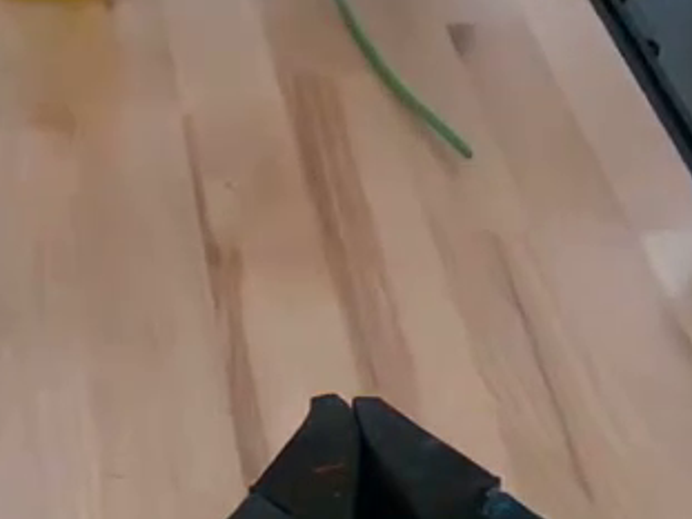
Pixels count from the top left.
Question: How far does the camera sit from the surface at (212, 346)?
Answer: 0.256 m

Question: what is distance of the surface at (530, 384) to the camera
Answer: 0.272 m

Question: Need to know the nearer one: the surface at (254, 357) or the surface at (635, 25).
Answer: The surface at (254, 357)

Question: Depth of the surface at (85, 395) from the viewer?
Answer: 0.236 m

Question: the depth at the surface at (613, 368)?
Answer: 0.283 m

